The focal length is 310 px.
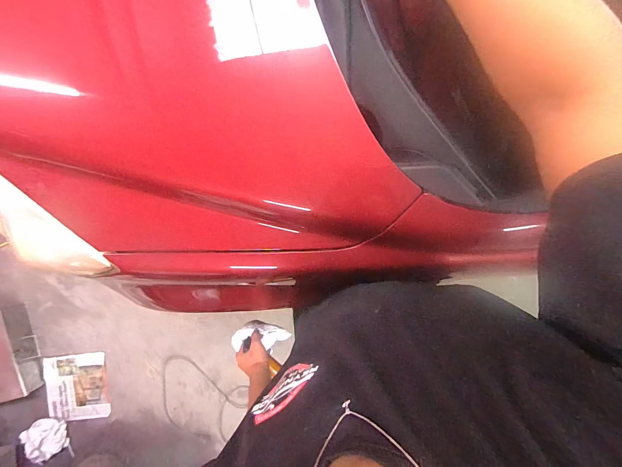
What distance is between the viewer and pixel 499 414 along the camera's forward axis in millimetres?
176

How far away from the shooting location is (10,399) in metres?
1.190

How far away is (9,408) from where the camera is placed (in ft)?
4.059

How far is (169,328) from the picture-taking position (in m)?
1.410

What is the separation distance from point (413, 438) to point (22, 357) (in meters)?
1.712

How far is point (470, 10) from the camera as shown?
28.2 centimetres

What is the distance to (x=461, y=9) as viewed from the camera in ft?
0.945

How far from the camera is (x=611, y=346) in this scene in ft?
0.546

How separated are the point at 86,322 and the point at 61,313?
0.116 metres

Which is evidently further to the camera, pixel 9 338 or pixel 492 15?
pixel 9 338

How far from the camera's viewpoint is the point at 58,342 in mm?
1341

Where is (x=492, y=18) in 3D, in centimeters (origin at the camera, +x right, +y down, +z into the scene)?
(15.7, -18.5, 27.1)

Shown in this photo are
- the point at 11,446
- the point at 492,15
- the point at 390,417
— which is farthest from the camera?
the point at 11,446

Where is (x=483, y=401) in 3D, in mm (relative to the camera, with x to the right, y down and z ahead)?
(105, 103, 187)

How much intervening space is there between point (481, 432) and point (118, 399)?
1637 mm

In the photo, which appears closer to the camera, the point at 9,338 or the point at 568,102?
the point at 568,102

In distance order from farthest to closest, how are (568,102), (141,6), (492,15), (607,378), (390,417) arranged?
(141,6) > (492,15) > (568,102) > (390,417) > (607,378)

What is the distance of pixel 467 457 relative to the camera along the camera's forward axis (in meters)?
0.166

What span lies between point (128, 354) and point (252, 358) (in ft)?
3.250

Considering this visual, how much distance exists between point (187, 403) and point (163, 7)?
7.140ft

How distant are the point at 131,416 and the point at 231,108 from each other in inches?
77.94

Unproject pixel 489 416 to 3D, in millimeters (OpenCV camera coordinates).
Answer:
(103, 106, 178)

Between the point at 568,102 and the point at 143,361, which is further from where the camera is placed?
the point at 143,361
